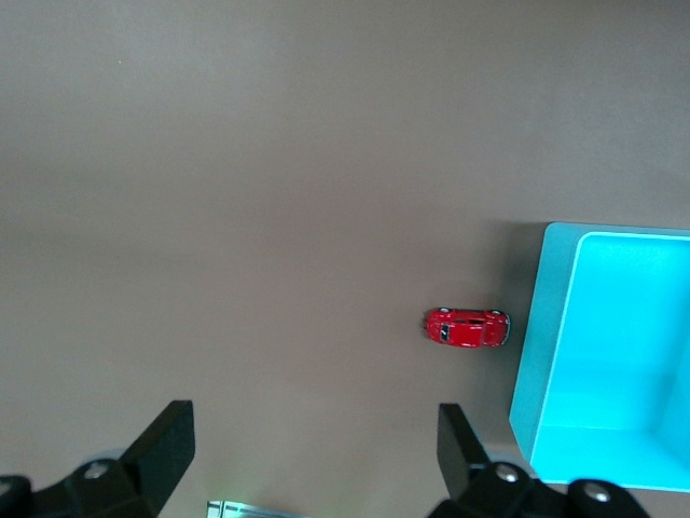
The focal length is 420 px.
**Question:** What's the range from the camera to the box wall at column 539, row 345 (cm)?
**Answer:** approx. 51.3 cm

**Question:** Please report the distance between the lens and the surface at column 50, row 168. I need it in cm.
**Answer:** approx. 52.1 cm

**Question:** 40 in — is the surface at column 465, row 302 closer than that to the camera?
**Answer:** yes

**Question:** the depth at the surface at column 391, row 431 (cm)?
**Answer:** approx. 62.1 cm

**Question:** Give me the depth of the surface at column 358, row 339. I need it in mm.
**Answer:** approx. 578 mm

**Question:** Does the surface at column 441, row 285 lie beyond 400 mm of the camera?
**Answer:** yes

